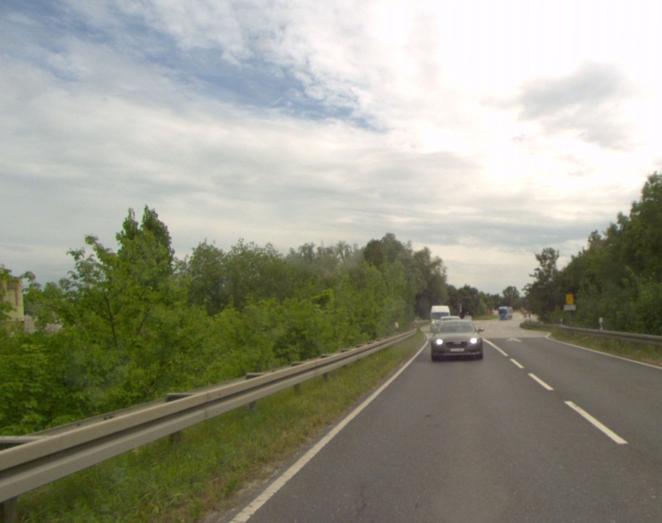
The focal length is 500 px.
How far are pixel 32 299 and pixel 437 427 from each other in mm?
6033

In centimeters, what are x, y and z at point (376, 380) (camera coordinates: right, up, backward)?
(122, -300, -1246)

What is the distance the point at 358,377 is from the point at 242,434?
19.5 ft

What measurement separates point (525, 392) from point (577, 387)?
4.74 ft

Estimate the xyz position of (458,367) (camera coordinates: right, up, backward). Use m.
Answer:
(4.14, -3.38, -15.32)

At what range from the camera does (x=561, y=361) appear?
15.4 m

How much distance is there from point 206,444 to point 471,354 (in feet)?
42.2

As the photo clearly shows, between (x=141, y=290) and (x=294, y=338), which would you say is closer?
(x=141, y=290)

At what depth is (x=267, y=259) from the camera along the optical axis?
27.4 metres

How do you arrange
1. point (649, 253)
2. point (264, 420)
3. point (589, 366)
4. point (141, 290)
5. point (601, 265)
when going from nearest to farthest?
point (264, 420)
point (141, 290)
point (589, 366)
point (649, 253)
point (601, 265)

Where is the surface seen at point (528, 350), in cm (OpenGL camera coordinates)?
(879, -386, -2047)

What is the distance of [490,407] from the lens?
8393 mm

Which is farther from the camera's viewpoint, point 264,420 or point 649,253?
point 649,253

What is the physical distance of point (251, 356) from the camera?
13.3 m

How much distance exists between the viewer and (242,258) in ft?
89.2

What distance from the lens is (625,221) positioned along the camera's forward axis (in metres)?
41.6

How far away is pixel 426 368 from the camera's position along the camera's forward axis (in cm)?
1568

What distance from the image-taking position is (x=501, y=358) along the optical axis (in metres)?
17.3

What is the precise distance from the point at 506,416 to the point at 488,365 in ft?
27.8

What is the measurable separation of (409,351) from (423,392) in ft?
35.3

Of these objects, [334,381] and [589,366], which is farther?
[589,366]

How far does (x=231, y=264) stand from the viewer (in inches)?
1039

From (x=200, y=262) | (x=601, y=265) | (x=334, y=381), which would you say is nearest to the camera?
(x=334, y=381)
